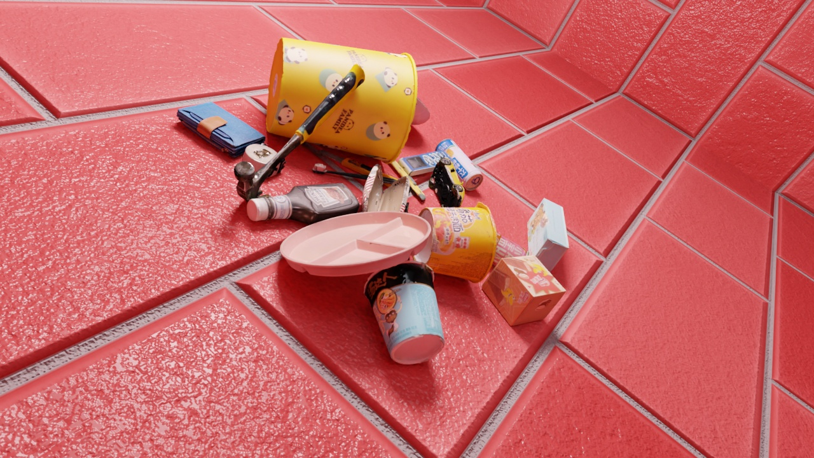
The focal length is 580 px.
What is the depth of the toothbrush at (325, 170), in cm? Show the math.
Opposite edges: (313, 167), (394, 181)
Real size across the view ≈ 16.3 cm
Apparent size = √((394 - 313)² + (181 - 167)²) = 82 px
Depth = focal length × real size / apparent size = 580 × 16.3 / 82 = 115.3 cm
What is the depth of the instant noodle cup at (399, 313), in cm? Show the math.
Opposite edges: (393, 267), (424, 361)
Real size across the view ≈ 14.4 cm
Apparent size = √((424 - 393)² + (361 - 267)²) = 99 px
Depth = focal length × real size / apparent size = 580 × 14.4 / 99 = 84.4 cm
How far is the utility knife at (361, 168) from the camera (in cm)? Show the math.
Opposite edges: (318, 151), (391, 181)
Real size across the view ≈ 16.2 cm
Apparent size = √((391 - 318)² + (181 - 151)²) = 79 px
Depth = focal length × real size / apparent size = 580 × 16.2 / 79 = 118.9 cm
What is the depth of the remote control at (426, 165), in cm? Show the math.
Opposite edges: (401, 165), (448, 156)
Real size across the view ≈ 10.6 cm
Apparent size = √((448 - 401)² + (165 - 156)²) = 48 px
Depth = focal length × real size / apparent size = 580 × 10.6 / 48 = 128.1 cm
